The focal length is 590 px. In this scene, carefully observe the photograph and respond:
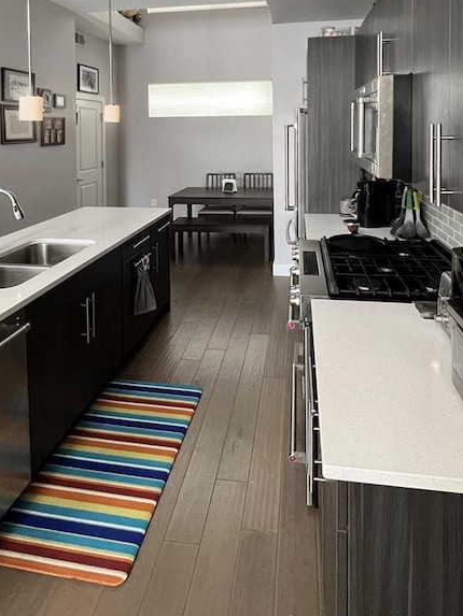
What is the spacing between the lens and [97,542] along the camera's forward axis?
210 centimetres

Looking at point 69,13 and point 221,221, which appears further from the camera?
point 221,221

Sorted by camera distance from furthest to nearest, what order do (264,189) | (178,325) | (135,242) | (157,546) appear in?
(264,189)
(178,325)
(135,242)
(157,546)

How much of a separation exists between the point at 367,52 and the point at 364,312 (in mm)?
2105

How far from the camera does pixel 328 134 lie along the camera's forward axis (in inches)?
177

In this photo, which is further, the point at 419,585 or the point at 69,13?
the point at 69,13

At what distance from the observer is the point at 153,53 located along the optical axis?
827 cm

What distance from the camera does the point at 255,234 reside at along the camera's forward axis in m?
8.36

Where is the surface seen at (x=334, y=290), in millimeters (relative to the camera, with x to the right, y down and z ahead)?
(363, -63, 2088)

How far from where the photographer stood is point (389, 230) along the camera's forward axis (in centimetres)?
353

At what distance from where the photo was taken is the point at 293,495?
2.38 meters

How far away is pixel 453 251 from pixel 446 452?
438 mm

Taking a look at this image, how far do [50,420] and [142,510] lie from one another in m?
0.53

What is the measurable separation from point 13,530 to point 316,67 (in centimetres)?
374

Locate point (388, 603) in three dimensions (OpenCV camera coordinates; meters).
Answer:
(0.28, 0.52, 1.10)

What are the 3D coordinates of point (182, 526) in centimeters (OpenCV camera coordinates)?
(-17, 78, 220)

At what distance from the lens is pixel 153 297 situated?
380 cm

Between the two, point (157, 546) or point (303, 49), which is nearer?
point (157, 546)

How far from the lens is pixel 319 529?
2.03 meters

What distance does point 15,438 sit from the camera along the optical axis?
2135 millimetres

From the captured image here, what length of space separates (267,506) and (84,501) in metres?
0.69

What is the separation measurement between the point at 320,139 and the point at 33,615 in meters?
3.73

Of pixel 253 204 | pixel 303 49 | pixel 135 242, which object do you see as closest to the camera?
pixel 135 242
